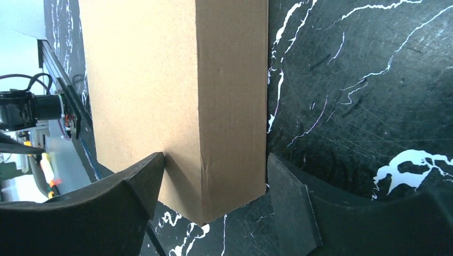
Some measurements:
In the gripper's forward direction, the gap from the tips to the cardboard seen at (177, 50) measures 0.032m.
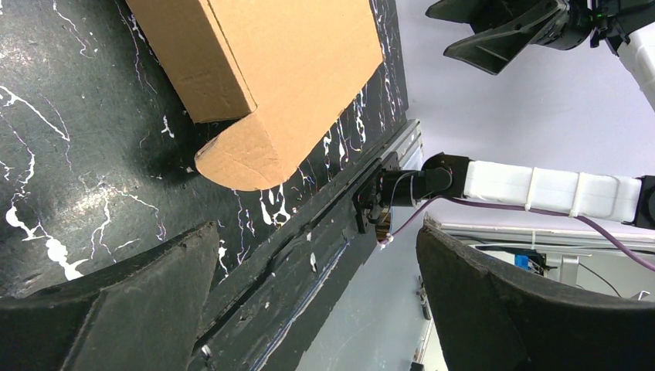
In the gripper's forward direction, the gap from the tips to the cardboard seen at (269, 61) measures 0.137m.
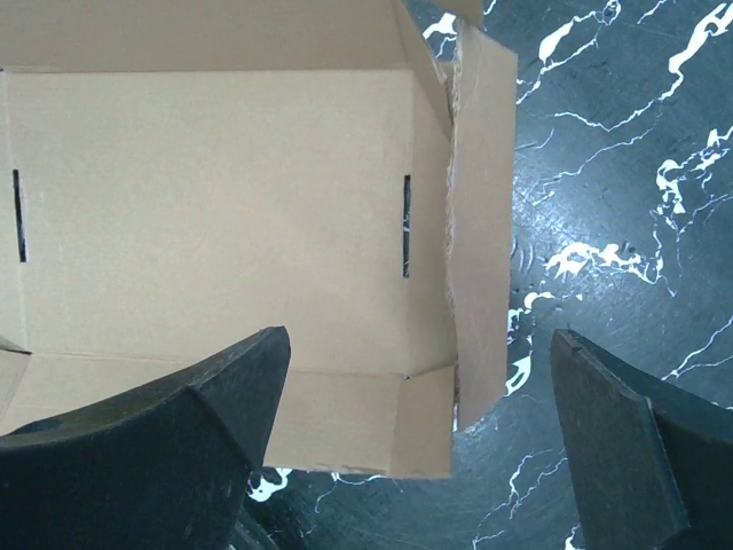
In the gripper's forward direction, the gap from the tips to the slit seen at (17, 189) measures 0.177m.
